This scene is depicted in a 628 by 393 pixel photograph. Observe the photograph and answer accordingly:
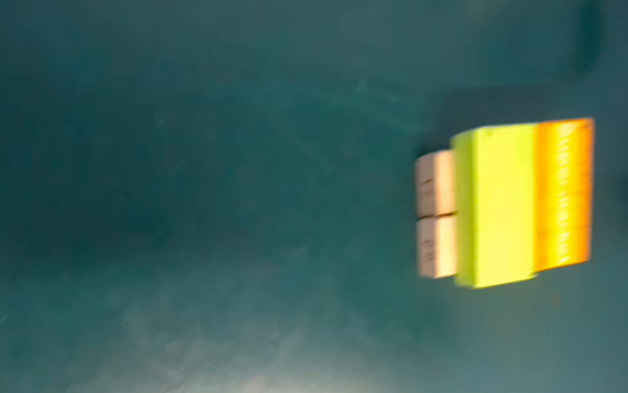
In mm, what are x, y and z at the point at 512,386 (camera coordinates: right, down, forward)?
(105, 95, 225)

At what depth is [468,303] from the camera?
8.54 inches

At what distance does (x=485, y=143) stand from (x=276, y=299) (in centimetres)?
10.3

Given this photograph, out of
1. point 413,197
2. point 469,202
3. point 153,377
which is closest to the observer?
point 153,377

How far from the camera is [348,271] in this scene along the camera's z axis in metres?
0.195

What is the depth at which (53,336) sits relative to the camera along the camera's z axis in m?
0.150

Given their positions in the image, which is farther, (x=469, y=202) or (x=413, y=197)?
(x=413, y=197)

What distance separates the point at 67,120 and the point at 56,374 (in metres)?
0.089

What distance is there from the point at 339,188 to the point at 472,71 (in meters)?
0.082

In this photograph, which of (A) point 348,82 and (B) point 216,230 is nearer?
(B) point 216,230

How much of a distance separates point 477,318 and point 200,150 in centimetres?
15.3

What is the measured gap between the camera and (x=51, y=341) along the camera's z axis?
0.149 metres

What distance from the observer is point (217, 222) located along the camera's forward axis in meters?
0.175

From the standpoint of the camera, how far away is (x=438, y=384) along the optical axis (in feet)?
0.686

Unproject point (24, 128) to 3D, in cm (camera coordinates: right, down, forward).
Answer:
(-10.4, -2.2, 15.3)

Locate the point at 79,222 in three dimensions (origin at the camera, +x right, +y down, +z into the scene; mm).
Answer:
(-89, 9, 157)

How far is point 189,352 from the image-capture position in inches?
6.58

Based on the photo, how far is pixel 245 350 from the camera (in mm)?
175

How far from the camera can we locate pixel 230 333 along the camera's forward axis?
17.4 centimetres

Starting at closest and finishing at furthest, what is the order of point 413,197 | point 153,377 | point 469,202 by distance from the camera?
1. point 153,377
2. point 469,202
3. point 413,197

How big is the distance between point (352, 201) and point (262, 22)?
0.076 meters

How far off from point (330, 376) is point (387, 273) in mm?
52
